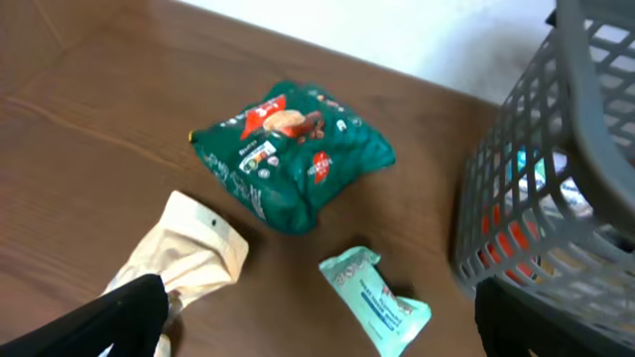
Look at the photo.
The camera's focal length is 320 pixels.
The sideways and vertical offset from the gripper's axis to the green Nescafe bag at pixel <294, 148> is 3.2 cm to the left and 7.0 cm down.
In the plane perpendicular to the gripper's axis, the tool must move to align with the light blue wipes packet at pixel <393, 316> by 7.7 cm to the right and 20.5 cm down.
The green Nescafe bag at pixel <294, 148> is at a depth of 40.1 cm.
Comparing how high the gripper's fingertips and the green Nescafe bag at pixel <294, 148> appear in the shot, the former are lower.
